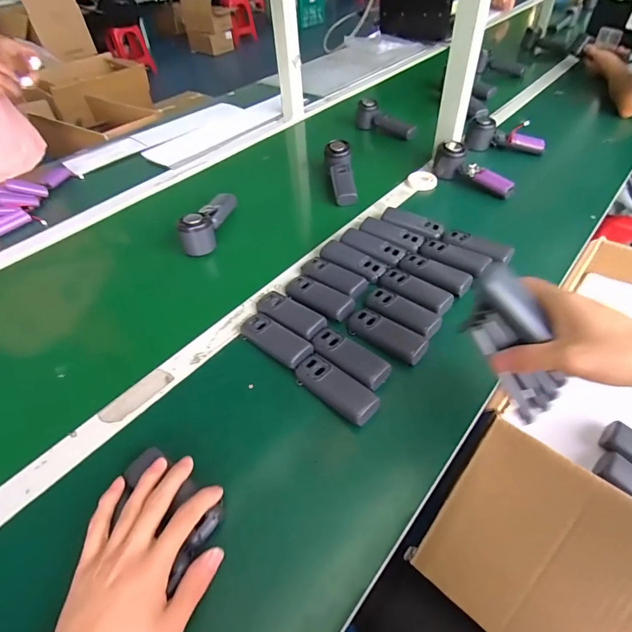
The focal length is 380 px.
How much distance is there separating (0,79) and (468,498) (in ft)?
3.316

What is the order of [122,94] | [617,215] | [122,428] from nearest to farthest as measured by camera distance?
[122,428] → [617,215] → [122,94]

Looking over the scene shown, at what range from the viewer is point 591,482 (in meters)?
0.379

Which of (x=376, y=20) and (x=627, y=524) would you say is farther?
(x=376, y=20)

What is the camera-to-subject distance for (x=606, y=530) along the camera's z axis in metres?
0.366

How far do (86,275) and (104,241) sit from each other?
4.43 inches

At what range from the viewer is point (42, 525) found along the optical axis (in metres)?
0.601

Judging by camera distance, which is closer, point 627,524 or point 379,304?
point 627,524

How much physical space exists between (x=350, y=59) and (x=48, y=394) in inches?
57.46

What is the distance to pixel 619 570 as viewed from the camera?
1.177 feet

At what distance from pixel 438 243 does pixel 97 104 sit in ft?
4.214

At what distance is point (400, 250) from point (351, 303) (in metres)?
0.144

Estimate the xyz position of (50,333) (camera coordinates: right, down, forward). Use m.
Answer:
(-0.757, 0.050, 1.088)

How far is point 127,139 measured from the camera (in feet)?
3.130

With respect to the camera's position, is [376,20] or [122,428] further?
[376,20]

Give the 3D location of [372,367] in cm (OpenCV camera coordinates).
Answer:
(6.7, 6.1, 45.1)

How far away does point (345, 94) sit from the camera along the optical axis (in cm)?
109.8

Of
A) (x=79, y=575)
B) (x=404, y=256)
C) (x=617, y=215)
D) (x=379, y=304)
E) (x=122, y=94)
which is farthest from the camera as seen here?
(x=122, y=94)

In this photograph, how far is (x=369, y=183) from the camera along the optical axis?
105.3 centimetres

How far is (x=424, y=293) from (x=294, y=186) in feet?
2.389

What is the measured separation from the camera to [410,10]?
141.1 centimetres

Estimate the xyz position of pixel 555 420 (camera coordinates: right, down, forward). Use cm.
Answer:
(30.6, 13.3, 48.8)

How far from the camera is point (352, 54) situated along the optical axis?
4.439 ft
